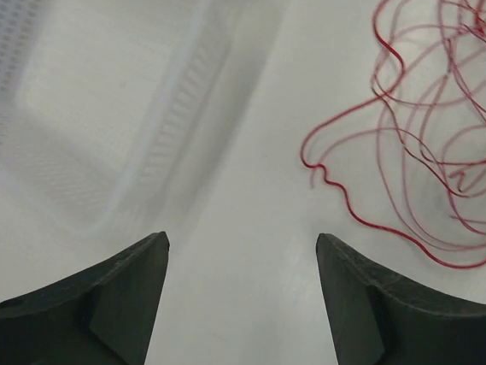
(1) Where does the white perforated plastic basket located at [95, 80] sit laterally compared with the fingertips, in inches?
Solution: Left: 7.1 inches.
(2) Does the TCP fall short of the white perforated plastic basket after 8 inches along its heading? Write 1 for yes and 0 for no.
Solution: 1
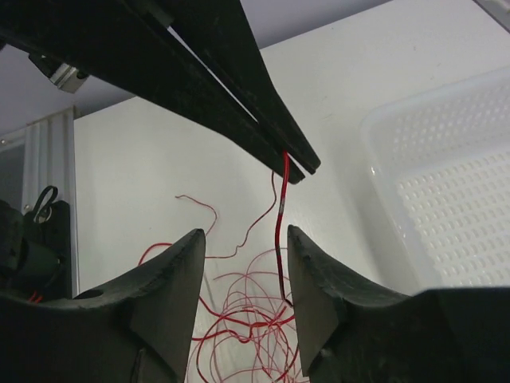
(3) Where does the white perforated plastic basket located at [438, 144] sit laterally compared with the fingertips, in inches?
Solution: Right: 8.6 inches.
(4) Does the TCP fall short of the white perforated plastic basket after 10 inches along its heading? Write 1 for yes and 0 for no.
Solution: 0
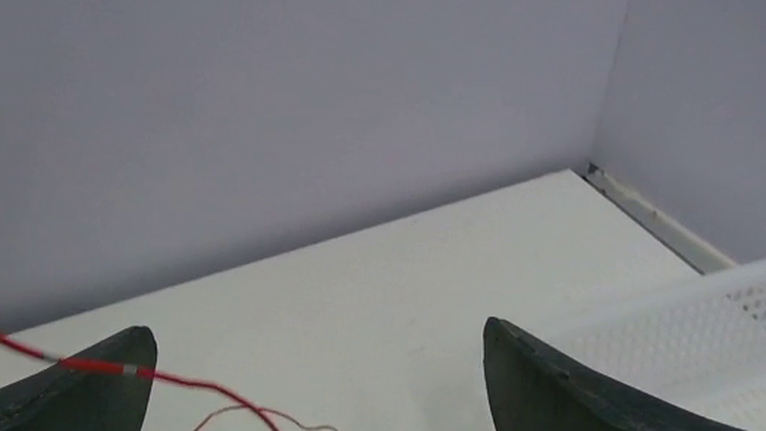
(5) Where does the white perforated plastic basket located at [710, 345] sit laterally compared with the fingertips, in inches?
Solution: Right: 11.8 inches.
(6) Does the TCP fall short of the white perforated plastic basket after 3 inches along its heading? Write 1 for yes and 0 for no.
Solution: 1
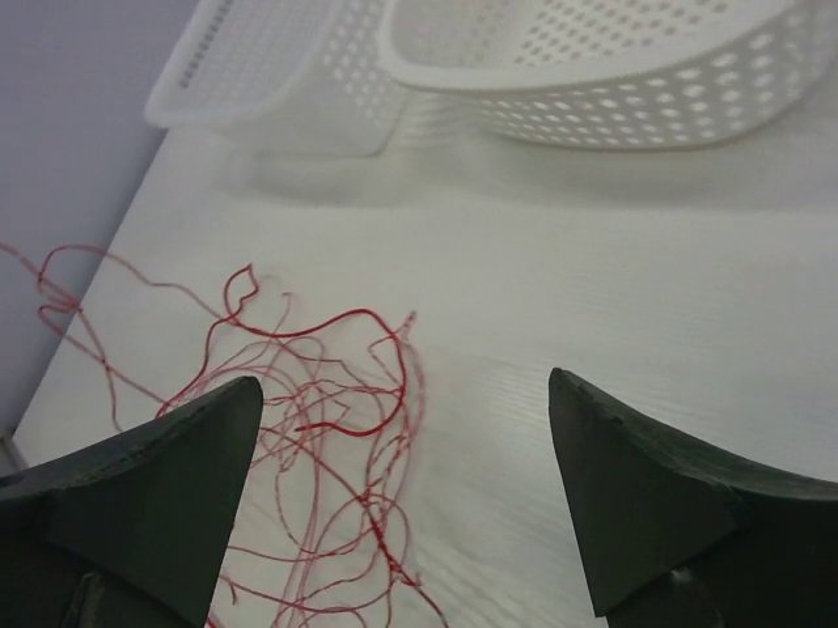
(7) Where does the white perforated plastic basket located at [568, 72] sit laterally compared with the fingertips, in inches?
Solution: Right: 2.5 inches.
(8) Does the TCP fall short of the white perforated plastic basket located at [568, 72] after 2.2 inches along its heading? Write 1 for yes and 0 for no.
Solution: 1
